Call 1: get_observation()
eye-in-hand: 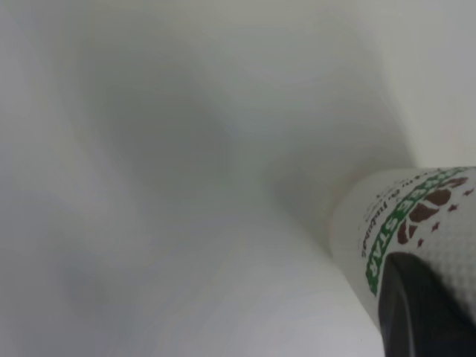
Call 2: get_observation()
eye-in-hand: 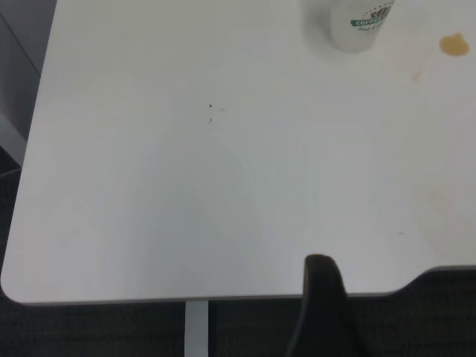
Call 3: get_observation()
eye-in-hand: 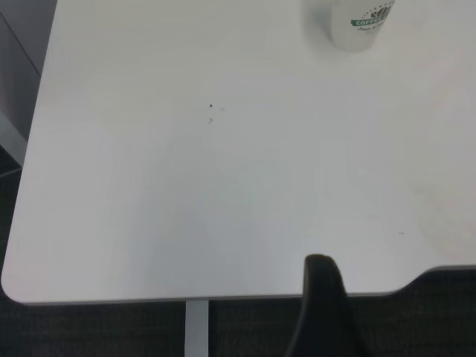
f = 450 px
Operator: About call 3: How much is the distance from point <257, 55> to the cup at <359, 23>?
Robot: Roughly 0.133 m
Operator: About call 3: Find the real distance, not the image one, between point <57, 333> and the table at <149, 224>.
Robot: Roughly 0.881 m
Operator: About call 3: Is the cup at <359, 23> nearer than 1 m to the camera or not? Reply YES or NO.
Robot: YES
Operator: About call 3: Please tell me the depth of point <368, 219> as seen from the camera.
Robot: Roughly 0.497 m
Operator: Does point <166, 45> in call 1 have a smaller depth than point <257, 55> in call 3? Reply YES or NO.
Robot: YES
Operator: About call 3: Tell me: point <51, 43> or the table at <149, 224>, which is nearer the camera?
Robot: The table at <149, 224>
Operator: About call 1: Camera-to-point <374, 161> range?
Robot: Roughly 0.241 m
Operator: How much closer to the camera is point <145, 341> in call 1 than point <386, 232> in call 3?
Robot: 0.254 m
